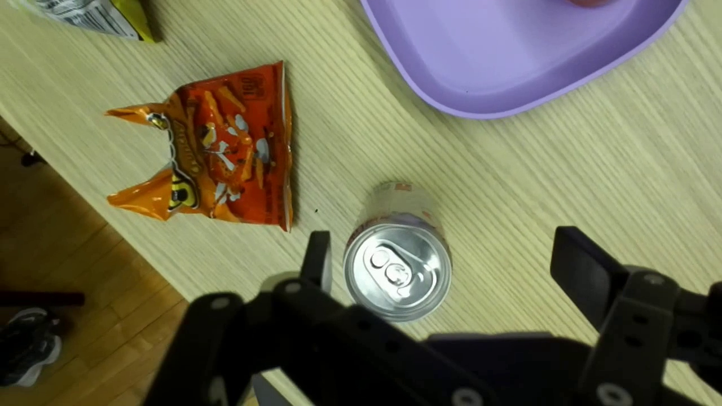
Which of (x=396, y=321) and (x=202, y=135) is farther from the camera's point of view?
(x=202, y=135)

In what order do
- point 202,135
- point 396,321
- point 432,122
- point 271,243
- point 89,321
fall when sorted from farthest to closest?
point 89,321, point 271,243, point 432,122, point 202,135, point 396,321

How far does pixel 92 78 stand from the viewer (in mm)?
313

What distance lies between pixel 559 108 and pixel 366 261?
6.97 inches

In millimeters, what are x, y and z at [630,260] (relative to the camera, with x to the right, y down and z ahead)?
(192, 42, 298)

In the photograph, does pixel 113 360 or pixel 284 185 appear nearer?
pixel 284 185

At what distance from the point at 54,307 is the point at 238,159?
132.0cm

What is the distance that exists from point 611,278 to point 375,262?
0.107 metres

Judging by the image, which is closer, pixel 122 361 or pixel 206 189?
pixel 206 189

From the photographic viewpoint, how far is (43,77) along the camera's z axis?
31.8 centimetres

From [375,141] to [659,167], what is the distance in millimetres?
194

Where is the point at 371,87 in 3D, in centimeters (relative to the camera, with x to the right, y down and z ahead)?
(0.6, -8.1, 29.1)

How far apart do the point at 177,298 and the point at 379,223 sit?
3.751 ft

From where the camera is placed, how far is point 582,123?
0.282m

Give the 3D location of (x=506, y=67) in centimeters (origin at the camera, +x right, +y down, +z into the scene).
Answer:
(9.5, -9.1, 27.7)

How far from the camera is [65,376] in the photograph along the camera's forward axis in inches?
50.67

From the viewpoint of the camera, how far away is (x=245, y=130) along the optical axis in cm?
27.0

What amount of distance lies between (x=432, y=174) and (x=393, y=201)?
0.225 feet

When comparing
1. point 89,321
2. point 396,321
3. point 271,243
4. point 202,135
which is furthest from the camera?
point 89,321

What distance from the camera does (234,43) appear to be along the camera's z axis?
0.966 ft

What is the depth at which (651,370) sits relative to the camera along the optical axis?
3.05 inches

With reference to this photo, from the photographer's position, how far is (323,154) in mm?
305

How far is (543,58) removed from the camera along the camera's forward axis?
273 millimetres
